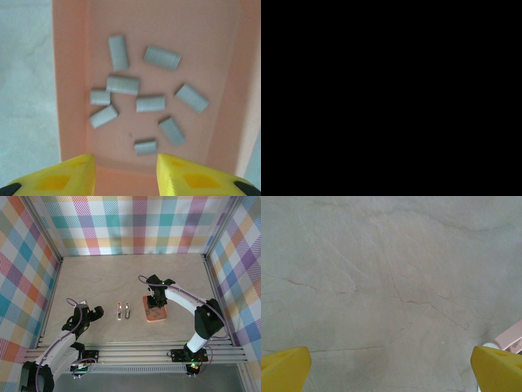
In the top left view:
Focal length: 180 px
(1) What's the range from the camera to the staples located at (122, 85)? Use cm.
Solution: 15.8
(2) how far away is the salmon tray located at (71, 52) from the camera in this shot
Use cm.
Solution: 14.9
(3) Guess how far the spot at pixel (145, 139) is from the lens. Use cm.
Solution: 17.5
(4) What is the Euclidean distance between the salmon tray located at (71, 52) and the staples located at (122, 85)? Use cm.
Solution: 5.2
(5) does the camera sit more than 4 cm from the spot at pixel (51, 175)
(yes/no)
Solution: yes
